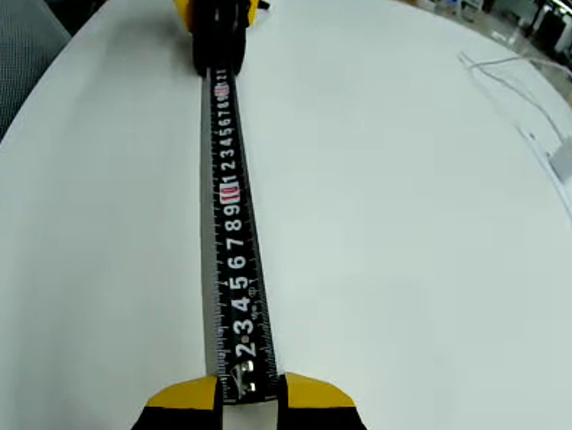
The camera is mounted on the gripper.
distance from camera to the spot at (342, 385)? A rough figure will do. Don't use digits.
thirteen centimetres

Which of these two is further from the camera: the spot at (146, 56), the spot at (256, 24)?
the spot at (256, 24)

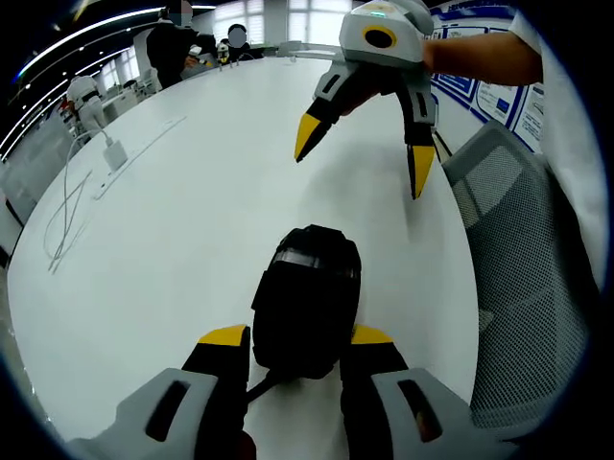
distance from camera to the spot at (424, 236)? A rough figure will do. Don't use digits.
twenty-one centimetres

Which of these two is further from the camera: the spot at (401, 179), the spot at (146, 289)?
the spot at (401, 179)

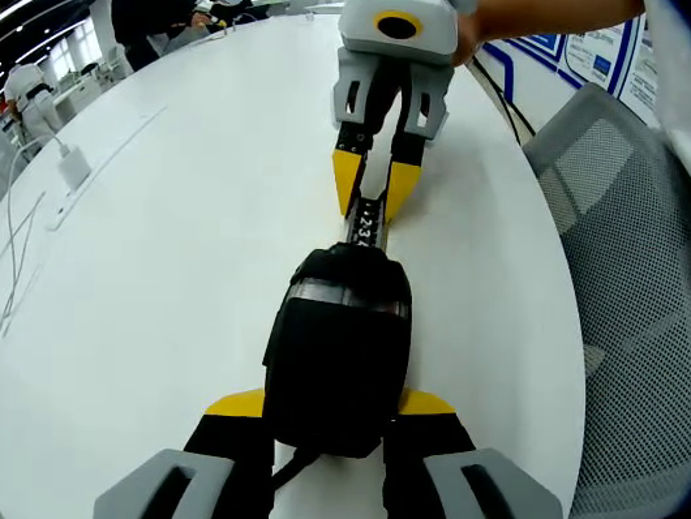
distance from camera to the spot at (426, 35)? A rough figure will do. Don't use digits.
twelve centimetres

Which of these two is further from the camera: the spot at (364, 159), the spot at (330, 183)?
the spot at (330, 183)

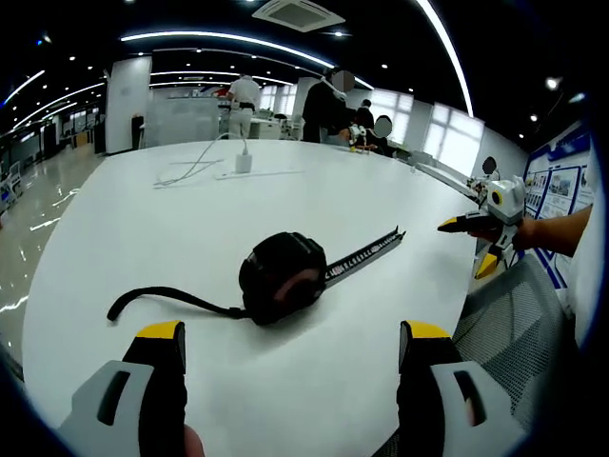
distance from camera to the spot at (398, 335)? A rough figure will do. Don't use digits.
twenty centimetres

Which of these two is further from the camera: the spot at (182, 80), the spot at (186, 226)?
the spot at (182, 80)

